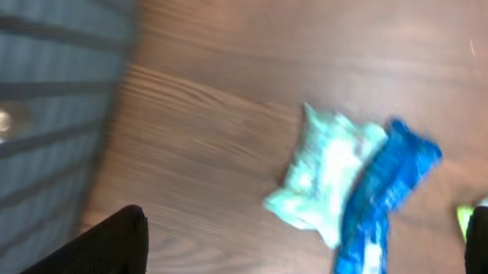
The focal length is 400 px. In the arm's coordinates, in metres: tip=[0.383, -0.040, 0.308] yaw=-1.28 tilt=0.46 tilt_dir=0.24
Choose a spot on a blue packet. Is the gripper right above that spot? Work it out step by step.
Blue packet: at (410, 155)
Going straight down, the gripper lands at: (291, 121)
Error right in the picture ≈ 0.118 m
Error up in the picture ≈ -0.029 m
Picture right, in the arm's axes = (cos(yaw), sin(yaw)) = (cos(-1.28), sin(-1.28)) = (0.287, -0.958)
Picture up, in the arm's axes = (-sin(yaw), cos(yaw)) = (0.958, 0.287)
Move = error right * picture right + error up * picture up = 0.118 * (0.287, -0.958) + (-0.029) * (0.958, 0.287) = (0.006, -0.121) m
Goal = tip + move = (0.383, -0.040) + (0.006, -0.121) = (0.389, -0.161) m
Length of the move = sqrt(0.006^2 + (-0.121)^2) = 0.121 m
Lined up (within 0.02 m)? 0.121 >= 0.02, so no
